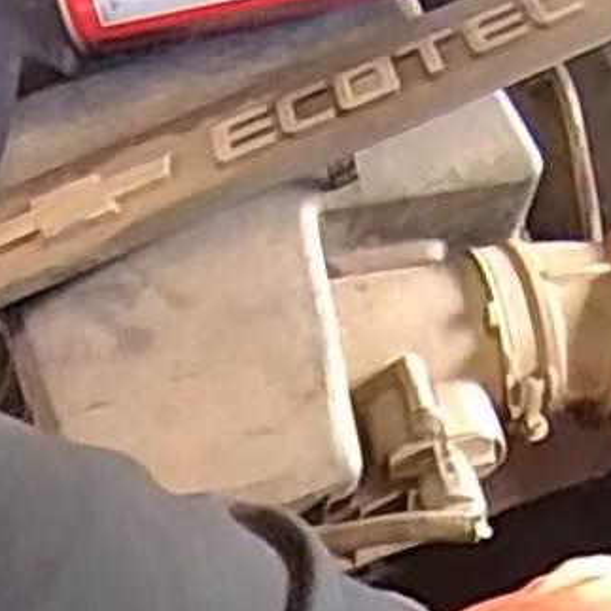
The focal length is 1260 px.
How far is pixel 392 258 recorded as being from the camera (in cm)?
55.1

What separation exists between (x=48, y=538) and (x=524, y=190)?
0.306 meters

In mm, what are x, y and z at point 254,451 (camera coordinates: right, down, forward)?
(-19, 53, 470)

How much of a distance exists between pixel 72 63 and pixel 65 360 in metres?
0.156

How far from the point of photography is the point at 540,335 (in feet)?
1.655

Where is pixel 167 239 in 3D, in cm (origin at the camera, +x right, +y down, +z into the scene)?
(-5.3, -2.6, 48.3)

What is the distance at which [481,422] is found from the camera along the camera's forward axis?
1.634 feet

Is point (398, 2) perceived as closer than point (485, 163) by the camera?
No

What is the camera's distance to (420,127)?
502mm

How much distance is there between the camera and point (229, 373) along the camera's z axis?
479 mm

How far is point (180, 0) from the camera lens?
0.551 meters

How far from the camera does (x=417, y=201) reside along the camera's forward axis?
1.690ft

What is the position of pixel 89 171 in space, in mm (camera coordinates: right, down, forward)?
(-88, -55, 513)

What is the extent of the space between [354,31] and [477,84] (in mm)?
90

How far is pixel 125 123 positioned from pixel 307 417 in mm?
163

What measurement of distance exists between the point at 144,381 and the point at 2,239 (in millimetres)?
80

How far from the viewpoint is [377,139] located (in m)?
0.499

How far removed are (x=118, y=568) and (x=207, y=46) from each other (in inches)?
13.16

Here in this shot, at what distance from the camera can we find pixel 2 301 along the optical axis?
47.2 cm

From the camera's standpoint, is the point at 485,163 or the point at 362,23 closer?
the point at 485,163
